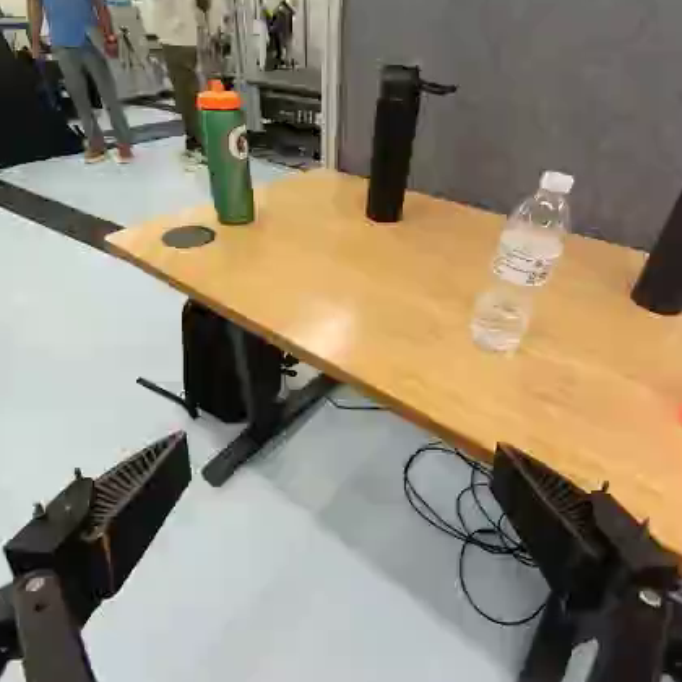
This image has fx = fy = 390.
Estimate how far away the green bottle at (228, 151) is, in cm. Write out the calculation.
True size ≈ 6.9 cm
Edges: (206, 156), (248, 148)
Size in the image = sqrt((248 - 206)^2 + (156 - 148)^2) = 43 px
Distance from the camera = focal length * true size / size in the image = 390 * 6.9 / 43 = 62.6 cm
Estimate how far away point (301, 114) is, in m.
3.057
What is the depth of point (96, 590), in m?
0.115
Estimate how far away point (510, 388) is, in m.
0.412
